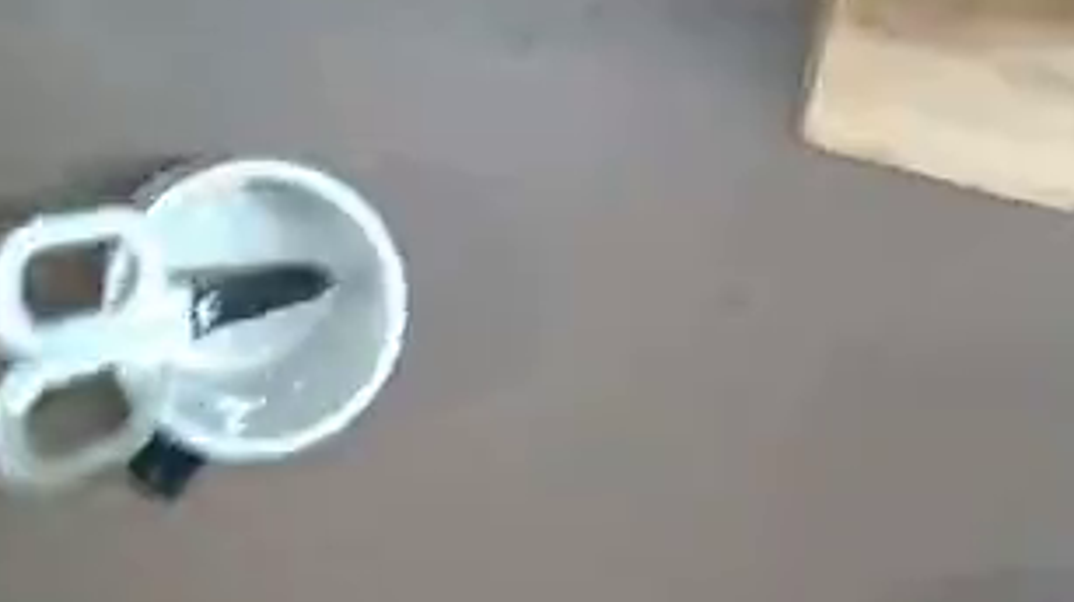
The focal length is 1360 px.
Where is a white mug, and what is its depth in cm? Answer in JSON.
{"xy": [271, 386], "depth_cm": 48.6}
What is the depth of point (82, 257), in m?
0.493
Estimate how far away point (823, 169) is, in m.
0.589
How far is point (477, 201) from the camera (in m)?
0.539
